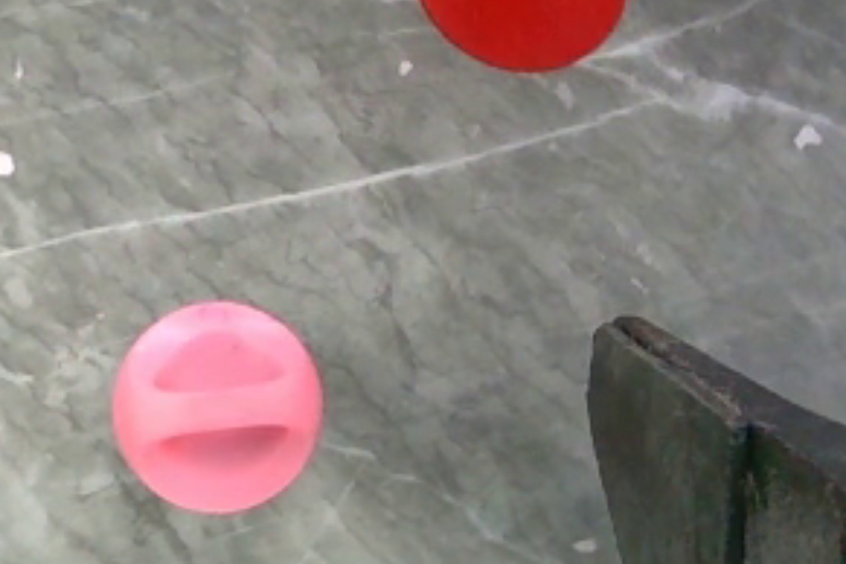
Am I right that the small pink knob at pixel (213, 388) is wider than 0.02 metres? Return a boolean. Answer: True
